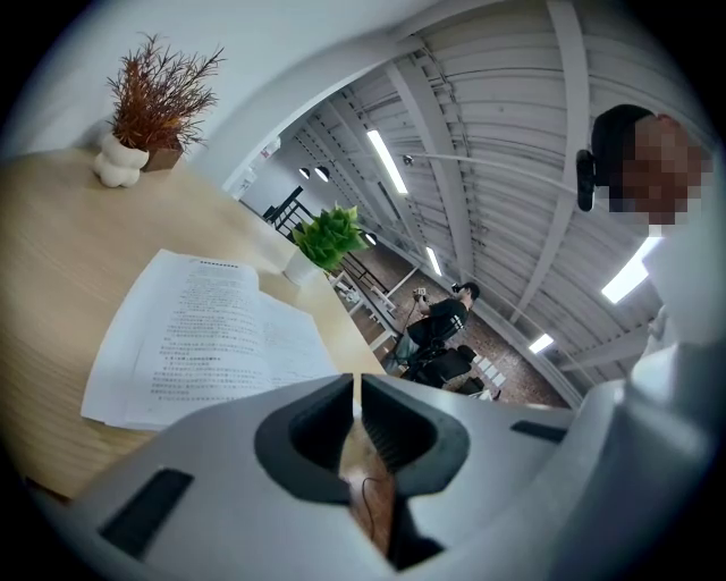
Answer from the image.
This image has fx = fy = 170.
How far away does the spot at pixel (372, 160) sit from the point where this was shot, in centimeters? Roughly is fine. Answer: 314
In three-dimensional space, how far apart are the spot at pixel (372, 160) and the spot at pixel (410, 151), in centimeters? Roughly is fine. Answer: 103
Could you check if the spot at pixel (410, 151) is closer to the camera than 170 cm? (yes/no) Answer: No
